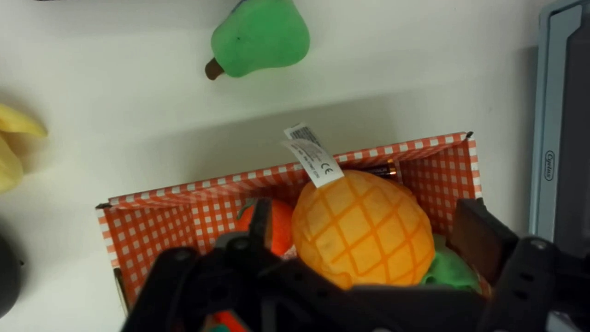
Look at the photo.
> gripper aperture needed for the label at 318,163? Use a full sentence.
The estimated width of the label at 318,163 is 1.7 cm.
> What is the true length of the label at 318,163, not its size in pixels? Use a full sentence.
The span of the label at 318,163 along its longest direction is 3.4 cm.
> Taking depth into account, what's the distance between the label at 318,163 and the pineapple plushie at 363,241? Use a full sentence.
Taking depth into account, the label at 318,163 and the pineapple plushie at 363,241 are 5.5 cm apart.
